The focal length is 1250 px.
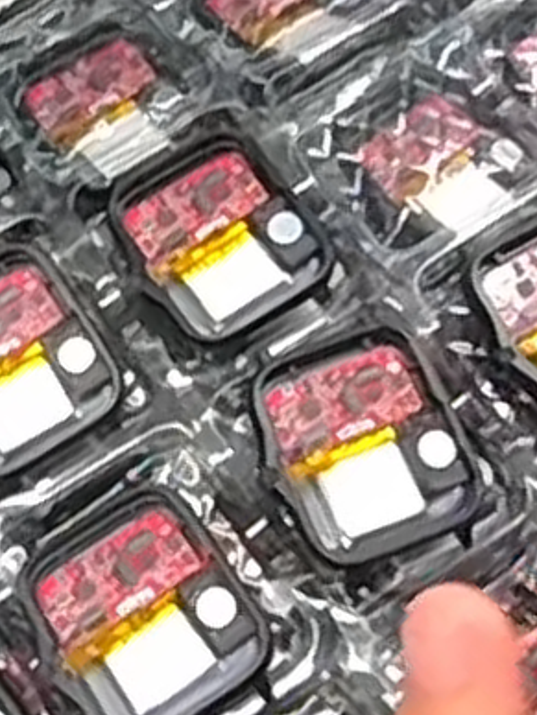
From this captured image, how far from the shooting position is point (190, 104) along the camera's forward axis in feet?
0.930

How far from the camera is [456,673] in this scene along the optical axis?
5.92 inches

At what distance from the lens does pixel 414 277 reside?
0.858 ft

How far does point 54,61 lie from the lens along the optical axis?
29.2 centimetres

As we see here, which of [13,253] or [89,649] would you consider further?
[13,253]

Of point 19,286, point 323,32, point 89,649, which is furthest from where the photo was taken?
point 323,32

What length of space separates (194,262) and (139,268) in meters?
0.012

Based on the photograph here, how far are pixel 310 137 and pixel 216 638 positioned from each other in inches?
4.47

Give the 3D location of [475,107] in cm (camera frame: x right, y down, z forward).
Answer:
(4.7, -5.8, 29.0)

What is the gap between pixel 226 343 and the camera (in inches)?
10.17

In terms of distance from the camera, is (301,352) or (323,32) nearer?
(301,352)

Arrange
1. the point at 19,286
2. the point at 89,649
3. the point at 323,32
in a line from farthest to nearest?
1. the point at 323,32
2. the point at 19,286
3. the point at 89,649

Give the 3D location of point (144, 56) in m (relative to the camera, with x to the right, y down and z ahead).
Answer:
(-0.029, -0.072, 0.293)

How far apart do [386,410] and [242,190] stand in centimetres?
5.7

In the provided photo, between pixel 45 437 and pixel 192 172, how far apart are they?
0.217ft

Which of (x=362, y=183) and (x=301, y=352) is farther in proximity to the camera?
(x=362, y=183)

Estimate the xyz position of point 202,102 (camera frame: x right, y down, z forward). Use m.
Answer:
(-0.015, -0.058, 0.282)

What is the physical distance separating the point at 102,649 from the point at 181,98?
0.412 ft

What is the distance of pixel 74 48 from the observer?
293 mm

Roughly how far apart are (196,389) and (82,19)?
101 millimetres

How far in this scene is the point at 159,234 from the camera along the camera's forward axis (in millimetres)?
266

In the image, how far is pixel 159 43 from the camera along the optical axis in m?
0.293

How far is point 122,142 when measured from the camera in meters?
0.286
